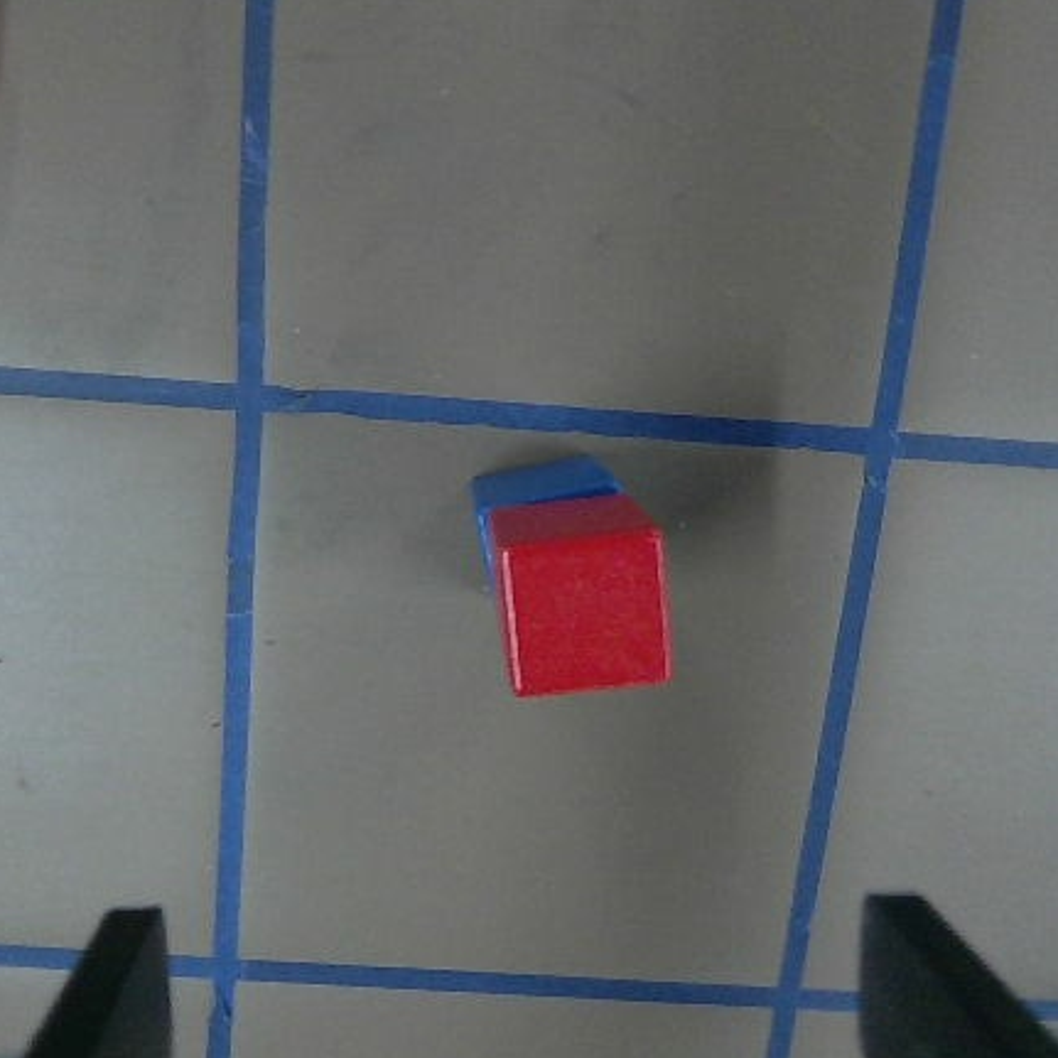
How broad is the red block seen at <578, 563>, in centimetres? 4.8 centimetres
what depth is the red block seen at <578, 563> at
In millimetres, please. 331 millimetres
